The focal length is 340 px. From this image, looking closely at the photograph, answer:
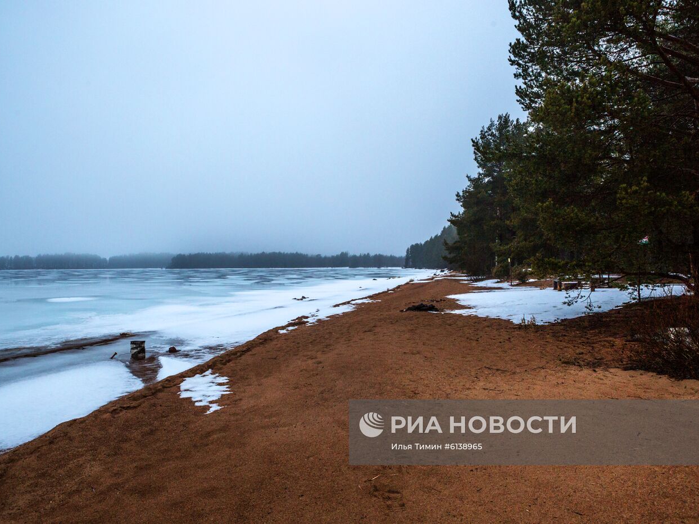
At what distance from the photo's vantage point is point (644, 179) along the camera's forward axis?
6911 millimetres

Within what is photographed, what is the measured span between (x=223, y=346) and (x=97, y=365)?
3.23 m

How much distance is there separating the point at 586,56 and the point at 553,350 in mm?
7830

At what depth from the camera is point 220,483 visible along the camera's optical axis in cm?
336

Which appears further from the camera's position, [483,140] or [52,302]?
[483,140]

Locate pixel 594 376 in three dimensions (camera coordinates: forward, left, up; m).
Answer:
(5.57, -3.98, -1.85)

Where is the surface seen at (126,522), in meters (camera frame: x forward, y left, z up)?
(2.93, 1.90, -2.23)

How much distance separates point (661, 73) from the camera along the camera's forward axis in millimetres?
10015

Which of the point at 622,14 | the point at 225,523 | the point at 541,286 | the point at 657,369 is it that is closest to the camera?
the point at 225,523

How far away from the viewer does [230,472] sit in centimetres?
353

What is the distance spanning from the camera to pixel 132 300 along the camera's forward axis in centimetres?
2786

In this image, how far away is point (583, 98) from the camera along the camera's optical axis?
726cm

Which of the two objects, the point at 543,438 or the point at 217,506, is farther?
the point at 543,438

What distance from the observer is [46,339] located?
42.5 ft

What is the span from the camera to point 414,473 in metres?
3.32

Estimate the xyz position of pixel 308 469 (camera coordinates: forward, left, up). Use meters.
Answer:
(3.48, 0.42, -2.11)

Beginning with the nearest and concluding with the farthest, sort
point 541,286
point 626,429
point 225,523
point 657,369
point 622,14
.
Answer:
point 225,523
point 626,429
point 657,369
point 622,14
point 541,286

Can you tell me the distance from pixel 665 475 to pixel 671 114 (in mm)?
8514

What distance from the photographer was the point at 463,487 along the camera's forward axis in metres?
3.01

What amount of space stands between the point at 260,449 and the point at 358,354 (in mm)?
4188

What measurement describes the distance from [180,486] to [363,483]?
1.81m

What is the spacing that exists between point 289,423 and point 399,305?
1387 centimetres

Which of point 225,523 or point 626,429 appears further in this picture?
point 626,429
